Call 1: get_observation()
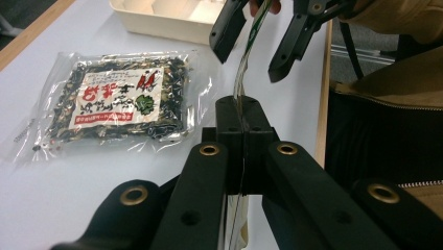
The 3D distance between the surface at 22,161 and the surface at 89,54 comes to 197 millimeters.
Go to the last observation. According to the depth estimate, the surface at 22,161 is 285 millimeters from the camera.
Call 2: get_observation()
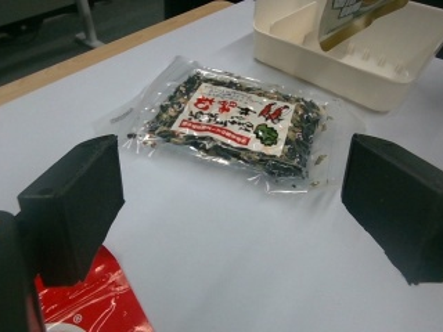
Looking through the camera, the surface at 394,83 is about 348 millimeters away.
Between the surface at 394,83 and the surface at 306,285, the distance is 258 millimeters.
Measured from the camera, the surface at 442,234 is 73 millimeters away.
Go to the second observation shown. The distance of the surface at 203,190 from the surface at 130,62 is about 259 millimeters.
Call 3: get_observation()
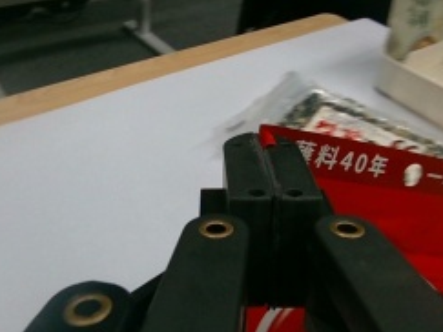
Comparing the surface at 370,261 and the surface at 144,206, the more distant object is the surface at 144,206.
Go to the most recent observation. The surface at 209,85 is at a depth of 492 millimeters.
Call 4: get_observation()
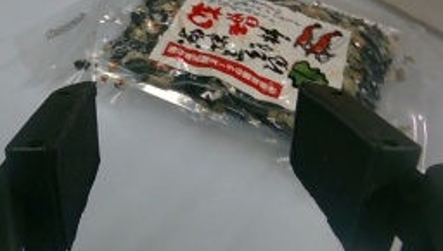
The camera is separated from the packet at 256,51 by 253 millimeters.
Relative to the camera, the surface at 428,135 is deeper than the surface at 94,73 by 38 millimeters.
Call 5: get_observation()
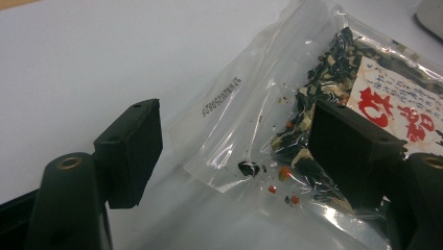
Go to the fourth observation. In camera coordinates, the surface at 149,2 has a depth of 265 millimeters.
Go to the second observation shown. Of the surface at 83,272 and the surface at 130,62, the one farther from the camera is the surface at 130,62.
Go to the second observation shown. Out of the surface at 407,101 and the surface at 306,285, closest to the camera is the surface at 306,285.
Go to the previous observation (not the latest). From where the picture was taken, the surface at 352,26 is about 295 millimeters away.
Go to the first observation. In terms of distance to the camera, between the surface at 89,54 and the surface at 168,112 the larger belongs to the surface at 89,54.
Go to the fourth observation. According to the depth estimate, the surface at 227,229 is 195 millimeters from the camera.
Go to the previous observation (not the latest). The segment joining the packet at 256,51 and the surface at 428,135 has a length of 123 millimeters.
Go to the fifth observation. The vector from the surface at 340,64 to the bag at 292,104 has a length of 54 millimeters.
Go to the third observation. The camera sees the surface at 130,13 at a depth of 2271 millimeters.
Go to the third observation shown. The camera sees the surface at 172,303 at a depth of 58 millimeters.
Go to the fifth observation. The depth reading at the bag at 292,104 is 132 millimeters.
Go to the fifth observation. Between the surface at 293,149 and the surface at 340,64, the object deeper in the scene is the surface at 340,64.
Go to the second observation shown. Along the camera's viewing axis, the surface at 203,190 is 287 millimeters out.
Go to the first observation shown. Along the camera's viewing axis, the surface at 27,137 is 292 millimeters out.
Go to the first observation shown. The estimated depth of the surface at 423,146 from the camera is 260 millimeters.
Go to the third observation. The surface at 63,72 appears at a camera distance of 1741 millimeters.
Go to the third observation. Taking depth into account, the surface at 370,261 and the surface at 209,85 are 443 millimeters apart.
